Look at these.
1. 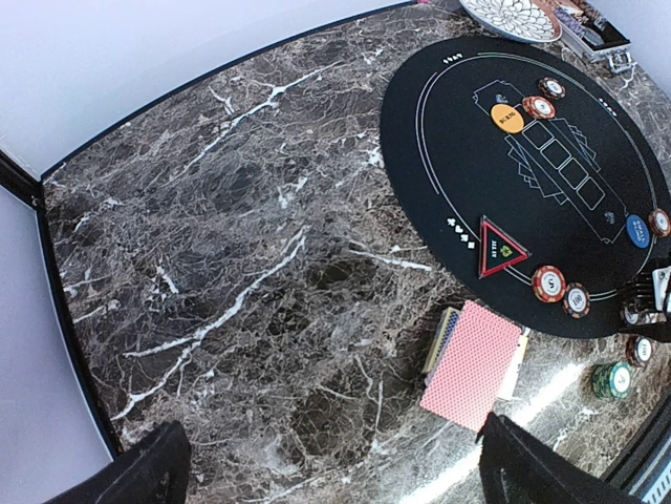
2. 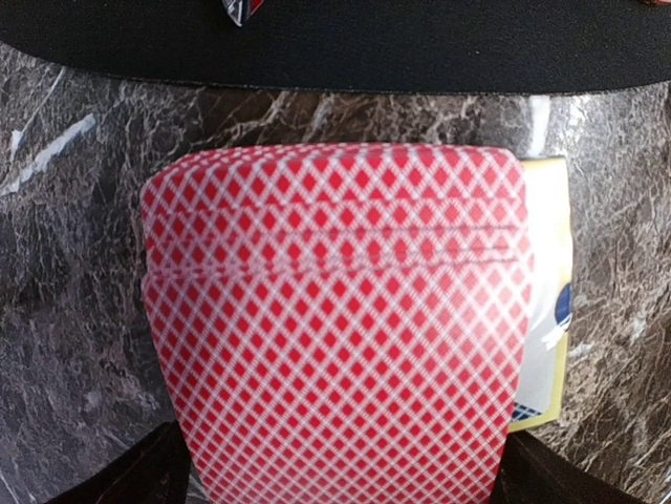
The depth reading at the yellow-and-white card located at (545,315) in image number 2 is 6.6 centimetres.
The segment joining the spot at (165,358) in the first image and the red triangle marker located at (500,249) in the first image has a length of 36.4 centimetres.
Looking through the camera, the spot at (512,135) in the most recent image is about 7.8 centimetres away.
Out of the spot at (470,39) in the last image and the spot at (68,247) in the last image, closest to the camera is the spot at (470,39) in the last image.
